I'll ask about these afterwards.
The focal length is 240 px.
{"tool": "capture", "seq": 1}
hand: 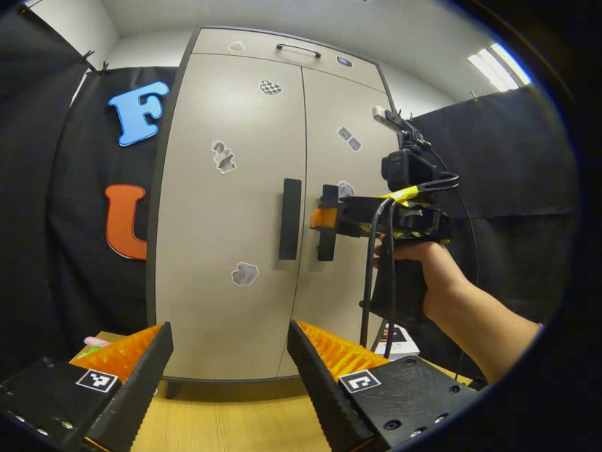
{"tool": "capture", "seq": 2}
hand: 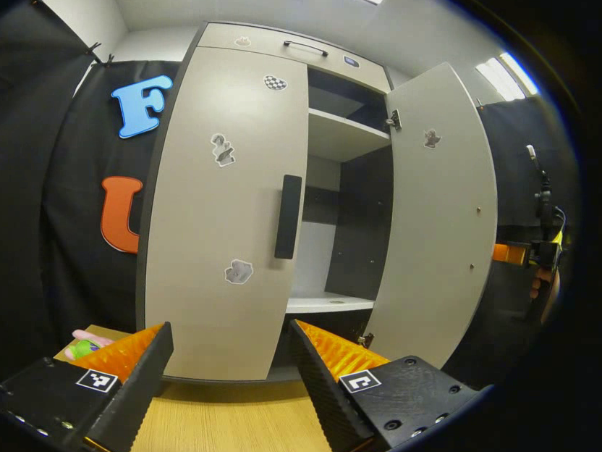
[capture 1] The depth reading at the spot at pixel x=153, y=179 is 29.5 cm.
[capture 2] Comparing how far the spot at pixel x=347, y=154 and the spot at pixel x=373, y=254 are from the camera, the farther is the spot at pixel x=347, y=154.
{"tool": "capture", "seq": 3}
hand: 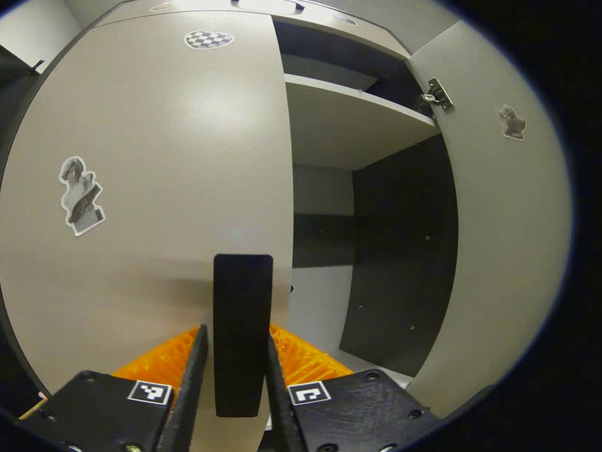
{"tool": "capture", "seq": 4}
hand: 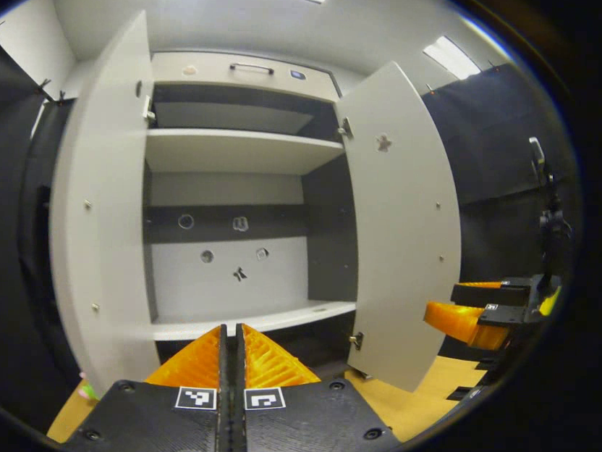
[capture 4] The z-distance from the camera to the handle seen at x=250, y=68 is 42.5 cm.
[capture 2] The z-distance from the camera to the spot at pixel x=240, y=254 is 34.3 cm.
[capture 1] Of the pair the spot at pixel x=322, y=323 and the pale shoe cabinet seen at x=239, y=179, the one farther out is the spot at pixel x=322, y=323.
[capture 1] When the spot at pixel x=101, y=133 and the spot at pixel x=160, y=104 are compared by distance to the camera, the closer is the spot at pixel x=101, y=133.
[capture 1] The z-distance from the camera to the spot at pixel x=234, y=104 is 34.3 cm.
